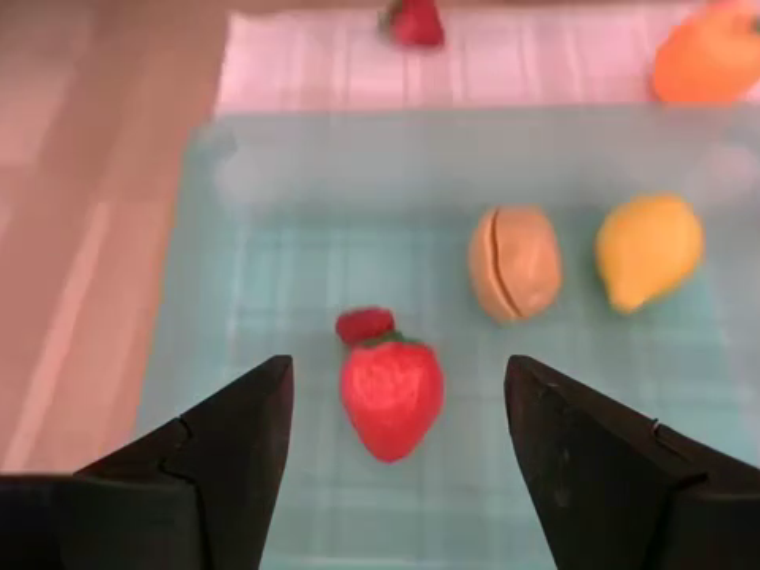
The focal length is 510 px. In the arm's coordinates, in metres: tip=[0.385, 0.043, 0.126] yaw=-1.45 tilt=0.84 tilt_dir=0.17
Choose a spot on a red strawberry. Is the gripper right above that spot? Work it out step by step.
Red strawberry: pixel (390, 395)
Spot straight below the gripper: (397, 463)
Offset right in the image ≈ -0.003 m
Offset up in the image ≈ 0.020 m
Image right, in the arm's axes = (cos(yaw), sin(yaw)) = (cos(-1.45), sin(-1.45)) = (0.121, -0.993)
Image up, in the arm's axes = (-sin(yaw), cos(yaw)) = (0.993, 0.121)
Move = offset right × image right + offset up × image up = -0.003 × (0.121, -0.993) + 0.020 × (0.993, 0.121) = (0.019, 0.005) m
Target = tip + move = (0.385, 0.043) + (0.019, 0.005) = (0.404, 0.048) m
Distance to move = √(0.019² + 0.005²) = 0.01965 m
Lined up (within 0.02 m)? 0.01965 < 0.02, so yes
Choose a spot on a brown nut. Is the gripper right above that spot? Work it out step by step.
Brown nut: pixel (515, 263)
Spot straight below the gripper: (397, 463)
Offset right in the image ≈ 0.053 m
Offset up in the image ≈ 0.079 m
Image right, in the arm's axes = (cos(yaw), sin(yaw)) = (cos(-1.45), sin(-1.45)) = (0.121, -0.993)
Image up, in the arm's axes = (-sin(yaw), cos(yaw)) = (0.993, 0.121)
Move = offset right × image right + offset up × image up = 0.053 × (0.121, -0.993) + 0.079 × (0.993, 0.121) = (0.085, -0.043) m
Target = tip + move = (0.385, 0.043) + (0.085, -0.043) = (0.470, 0.000) m
Distance to move = √(0.085² + (-0.043)²) = 0.095 m
Lined up (within 0.02 m)? 0.095 ≥ 0.02, so no
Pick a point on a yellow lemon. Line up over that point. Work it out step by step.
Yellow lemon: pixel (648, 250)
Spot straight below the gripper: (397, 463)
Offset right in the image ≈ 0.111 m
Offset up in the image ≈ 0.083 m
Image right, in the arm's axes = (cos(yaw), sin(yaw)) = (cos(-1.45), sin(-1.45)) = (0.121, -0.993)
Image up, in the arm's axes = (-sin(yaw), cos(yaw)) = (0.993, 0.121)
Move = offset right × image right + offset up × image up = 0.111 × (0.121, -0.993) + 0.083 × (0.993, 0.121) = (0.096, -0.100) m
Target = tip + move = (0.385, 0.043) + (0.096, -0.100) = (0.481, -0.057) m
Distance to move = √(0.096² + (-0.100)²) = 0.139 m
Lined up to begin with (within 0.02 m)? 0.139 ≥ 0.02, so no
